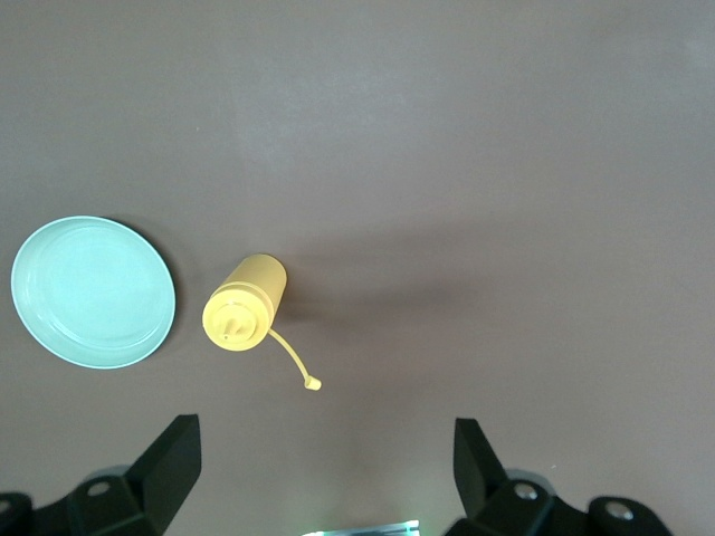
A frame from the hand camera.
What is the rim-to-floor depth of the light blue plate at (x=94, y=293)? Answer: About 0.7 inches
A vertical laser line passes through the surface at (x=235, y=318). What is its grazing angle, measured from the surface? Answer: About 79 degrees
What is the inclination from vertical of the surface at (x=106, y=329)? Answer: About 88 degrees
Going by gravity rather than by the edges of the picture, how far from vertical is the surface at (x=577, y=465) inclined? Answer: About 90 degrees
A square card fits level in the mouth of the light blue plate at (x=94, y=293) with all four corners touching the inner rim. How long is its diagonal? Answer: About 7.2 inches
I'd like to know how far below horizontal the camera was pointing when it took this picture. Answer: About 76 degrees
